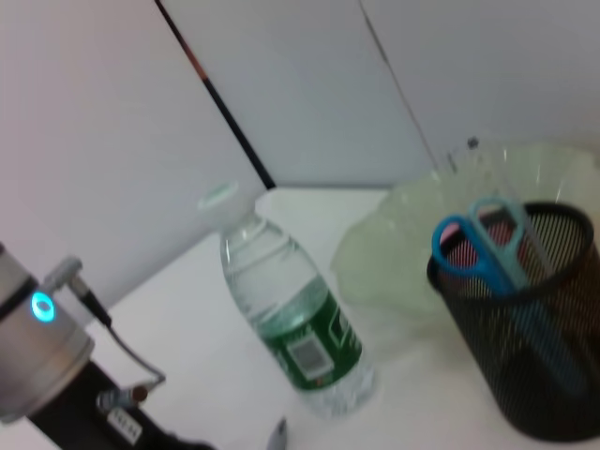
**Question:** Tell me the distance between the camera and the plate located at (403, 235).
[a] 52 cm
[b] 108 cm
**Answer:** [a]

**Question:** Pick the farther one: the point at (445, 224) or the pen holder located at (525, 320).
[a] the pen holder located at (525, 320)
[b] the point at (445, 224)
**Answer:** [b]

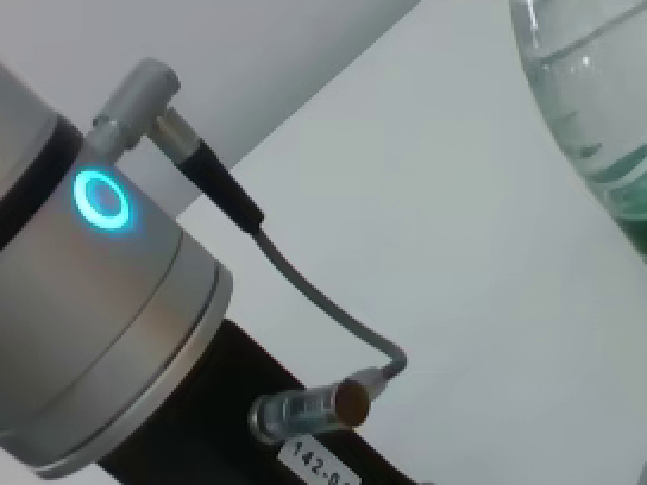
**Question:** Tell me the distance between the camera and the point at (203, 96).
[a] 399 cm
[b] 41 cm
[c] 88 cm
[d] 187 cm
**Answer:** [c]

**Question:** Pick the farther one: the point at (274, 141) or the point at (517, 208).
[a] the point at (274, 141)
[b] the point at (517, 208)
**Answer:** [a]

